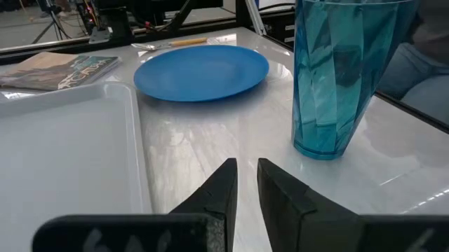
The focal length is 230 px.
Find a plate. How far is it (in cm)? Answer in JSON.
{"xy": [202, 70], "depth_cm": 48.3}
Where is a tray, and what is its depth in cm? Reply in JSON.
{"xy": [70, 146], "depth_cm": 31.5}
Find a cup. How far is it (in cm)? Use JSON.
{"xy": [337, 77], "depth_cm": 19.5}
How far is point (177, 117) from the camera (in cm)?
34.7
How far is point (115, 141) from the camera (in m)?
0.32
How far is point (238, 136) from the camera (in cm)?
30.6
